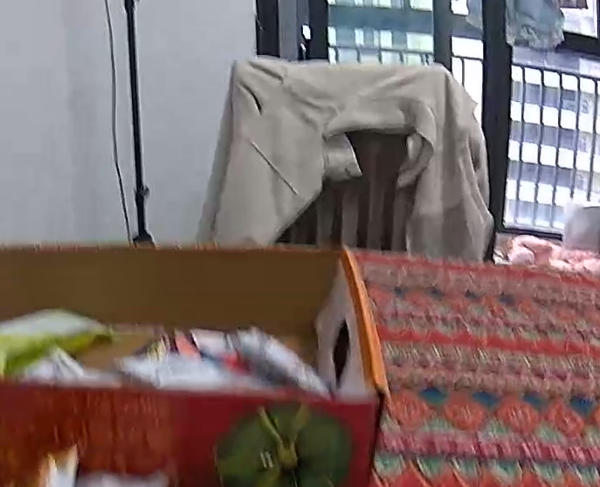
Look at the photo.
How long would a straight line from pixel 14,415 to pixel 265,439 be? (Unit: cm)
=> 10.9
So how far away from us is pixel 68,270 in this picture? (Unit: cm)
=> 47.2
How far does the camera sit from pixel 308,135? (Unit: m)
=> 1.230
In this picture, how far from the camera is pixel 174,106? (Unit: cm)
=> 187.3
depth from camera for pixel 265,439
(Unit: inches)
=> 10.1
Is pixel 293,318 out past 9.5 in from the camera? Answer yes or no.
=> Yes.
